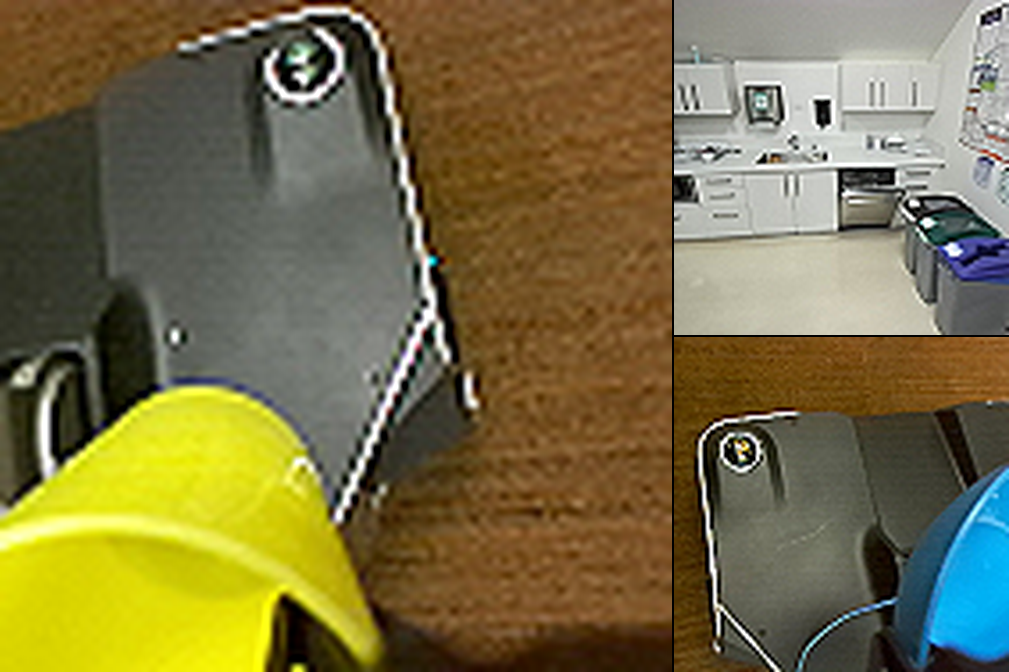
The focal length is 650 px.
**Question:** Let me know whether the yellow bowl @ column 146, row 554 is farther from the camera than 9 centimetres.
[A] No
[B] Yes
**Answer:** B

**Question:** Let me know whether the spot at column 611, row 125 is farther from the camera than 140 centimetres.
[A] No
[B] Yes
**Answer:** A

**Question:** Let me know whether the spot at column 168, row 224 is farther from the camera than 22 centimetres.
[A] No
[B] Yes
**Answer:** B

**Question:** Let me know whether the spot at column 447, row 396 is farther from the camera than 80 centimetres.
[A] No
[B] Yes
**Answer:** A

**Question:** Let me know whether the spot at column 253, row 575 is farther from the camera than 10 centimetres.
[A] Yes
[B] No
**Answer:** A

